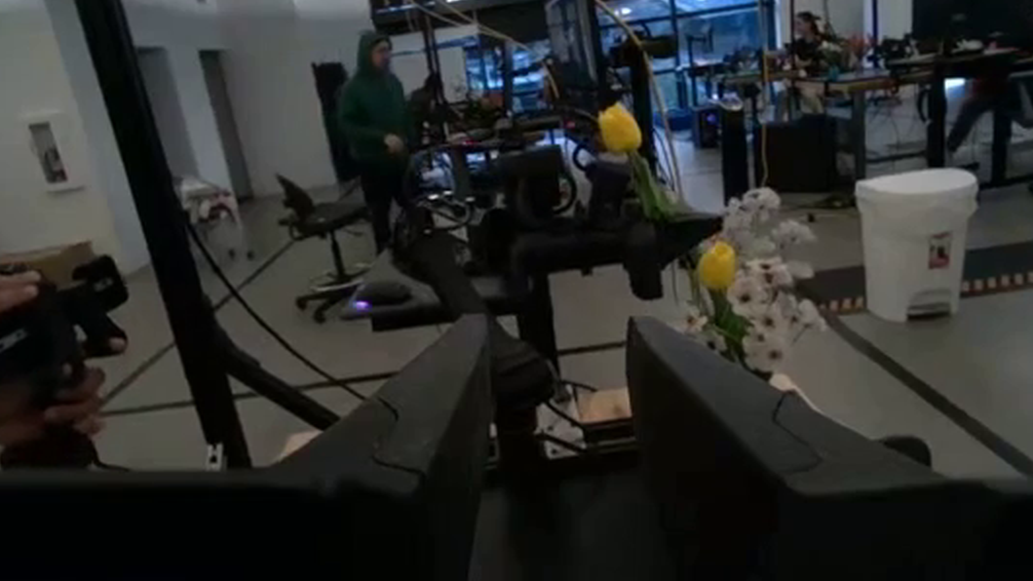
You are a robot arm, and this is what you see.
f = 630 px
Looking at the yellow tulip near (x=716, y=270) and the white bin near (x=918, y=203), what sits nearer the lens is the yellow tulip.
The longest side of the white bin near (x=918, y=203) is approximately 2.0 feet.
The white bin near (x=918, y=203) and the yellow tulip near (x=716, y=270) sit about 8.3 feet from each other.
